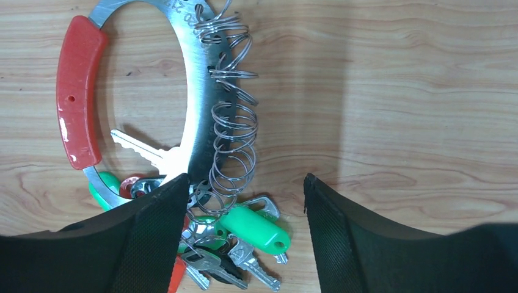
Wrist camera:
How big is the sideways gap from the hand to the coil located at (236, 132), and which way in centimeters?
left by 0.5 cm
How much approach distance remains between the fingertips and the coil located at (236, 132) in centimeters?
approximately 1.8 cm
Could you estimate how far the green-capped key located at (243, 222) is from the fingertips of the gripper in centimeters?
approximately 2.7 cm
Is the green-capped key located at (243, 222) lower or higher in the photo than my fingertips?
lower
